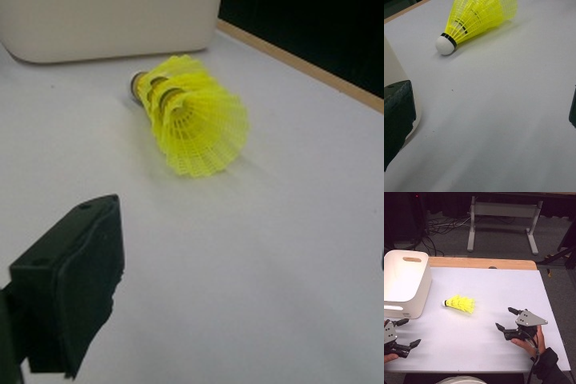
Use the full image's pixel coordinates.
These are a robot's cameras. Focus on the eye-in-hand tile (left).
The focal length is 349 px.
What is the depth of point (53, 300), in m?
0.06
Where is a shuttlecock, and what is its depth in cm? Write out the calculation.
Position in the image: (194, 114)
Edge pixels: (168, 60), (223, 170)
Size in the image = sqrt((223 - 168)^2 + (170 - 60)^2) = 123 px
Actual size: about 9.5 cm
Distance = focal length * actual size / size in the image = 349 * 9.5 / 123 = 27.0 cm
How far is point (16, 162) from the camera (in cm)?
23.4
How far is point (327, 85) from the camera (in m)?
0.43
